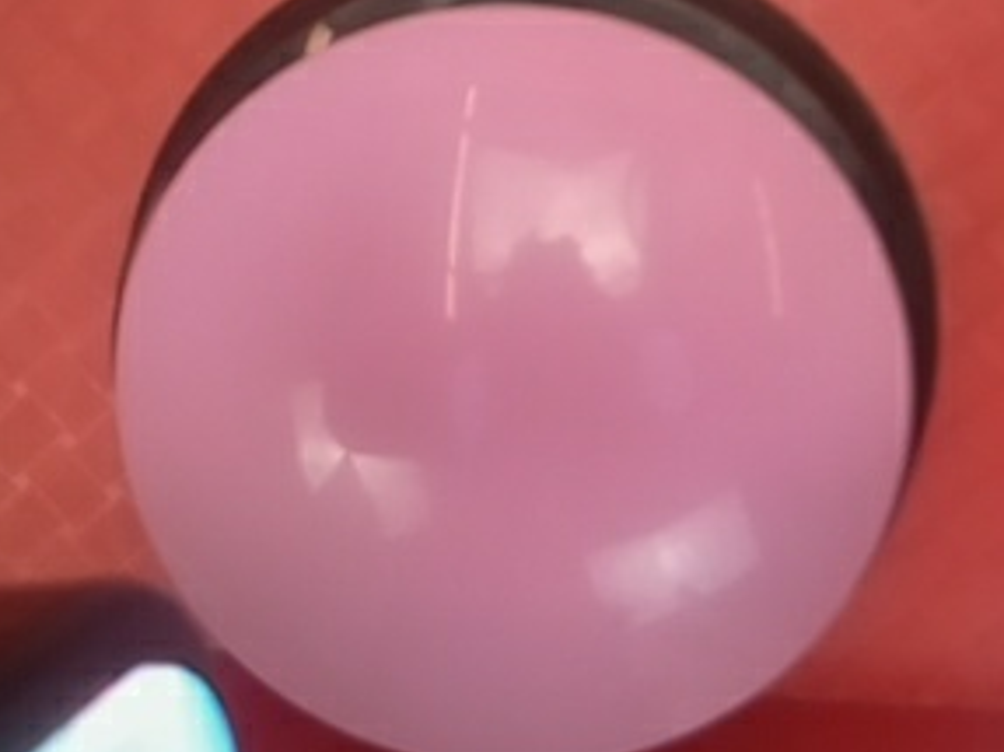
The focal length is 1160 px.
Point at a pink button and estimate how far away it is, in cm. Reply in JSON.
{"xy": [512, 362], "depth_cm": 9.9}
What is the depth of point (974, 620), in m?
0.142
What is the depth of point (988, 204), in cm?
13.3
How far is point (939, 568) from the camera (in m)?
0.140
